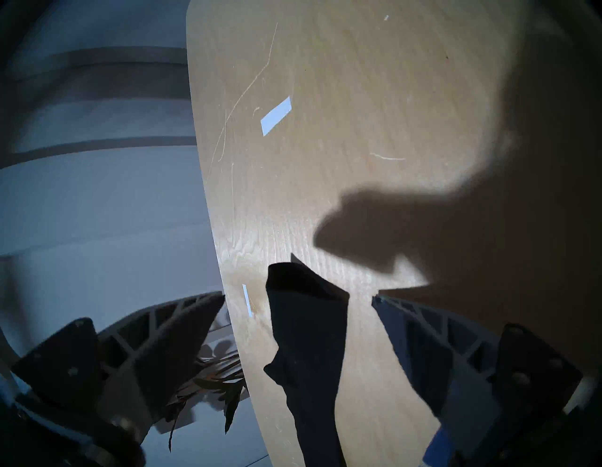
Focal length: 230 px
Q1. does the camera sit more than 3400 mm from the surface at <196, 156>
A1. no

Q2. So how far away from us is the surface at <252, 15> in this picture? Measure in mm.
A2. about 173 mm

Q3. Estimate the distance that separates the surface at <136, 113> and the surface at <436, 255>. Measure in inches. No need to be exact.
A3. about 79 in

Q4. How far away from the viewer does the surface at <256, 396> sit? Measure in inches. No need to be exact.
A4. about 14 in

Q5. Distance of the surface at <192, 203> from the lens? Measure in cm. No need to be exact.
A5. about 145 cm

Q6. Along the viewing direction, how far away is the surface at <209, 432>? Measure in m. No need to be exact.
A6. about 1.45 m

